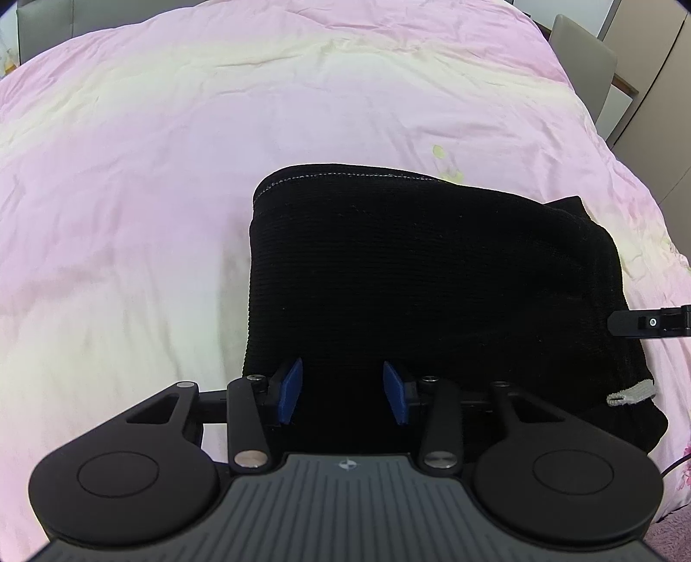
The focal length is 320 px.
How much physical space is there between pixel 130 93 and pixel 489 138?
506 mm

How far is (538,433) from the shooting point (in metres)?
0.061

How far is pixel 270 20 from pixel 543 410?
745mm

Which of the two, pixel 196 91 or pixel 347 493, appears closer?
pixel 347 493

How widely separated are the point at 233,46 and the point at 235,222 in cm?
40.4

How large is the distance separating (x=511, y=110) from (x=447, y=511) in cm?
57.5

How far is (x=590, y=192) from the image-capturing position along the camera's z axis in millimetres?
336

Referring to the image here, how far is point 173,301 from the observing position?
19.9 cm

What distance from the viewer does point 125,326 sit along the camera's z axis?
184 mm

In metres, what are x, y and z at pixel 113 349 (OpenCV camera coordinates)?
(-0.160, 0.042, 0.175)

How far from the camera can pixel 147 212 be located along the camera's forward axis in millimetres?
230

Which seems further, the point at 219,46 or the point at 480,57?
the point at 480,57

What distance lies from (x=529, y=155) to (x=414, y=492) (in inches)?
17.45

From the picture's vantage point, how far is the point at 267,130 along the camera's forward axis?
298 millimetres

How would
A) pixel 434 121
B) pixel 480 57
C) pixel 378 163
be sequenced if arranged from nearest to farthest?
pixel 378 163
pixel 434 121
pixel 480 57

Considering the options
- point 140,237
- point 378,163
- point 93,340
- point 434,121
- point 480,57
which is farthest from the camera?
point 480,57

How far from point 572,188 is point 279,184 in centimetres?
38.8

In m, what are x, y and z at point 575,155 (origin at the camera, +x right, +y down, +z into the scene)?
(0.352, -0.205, 0.373)

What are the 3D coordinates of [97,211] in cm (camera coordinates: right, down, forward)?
(-22.9, -7.1, 22.3)

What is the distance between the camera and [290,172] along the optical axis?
167mm

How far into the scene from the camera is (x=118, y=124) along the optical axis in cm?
28.6

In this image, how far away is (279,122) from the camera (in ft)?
1.008
